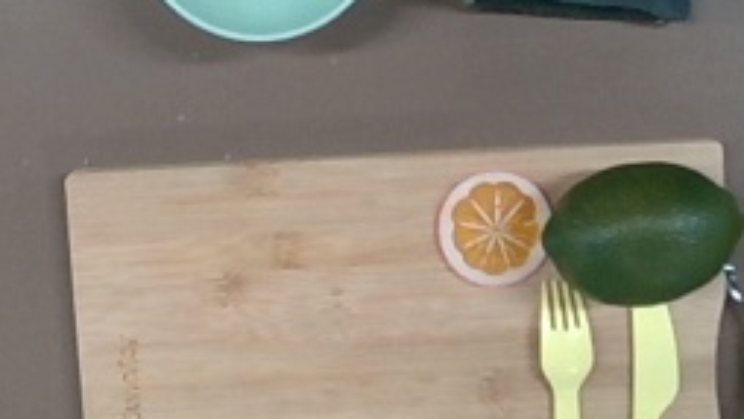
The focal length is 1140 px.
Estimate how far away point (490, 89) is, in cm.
57.5
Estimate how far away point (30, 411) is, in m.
0.60
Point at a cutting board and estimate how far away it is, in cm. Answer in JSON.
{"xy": [317, 414], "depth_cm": 58.2}
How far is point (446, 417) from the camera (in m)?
0.58
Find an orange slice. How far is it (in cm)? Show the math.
Pixel: (493, 212)
Opposite edges: (493, 174), (493, 285)
Span in the image = 285 − 174 = 111 px
Actual span ≈ 5.6 cm
Depth = focal length × actual span / span in the image = 1140 × 5.6 / 111 = 57.5 cm
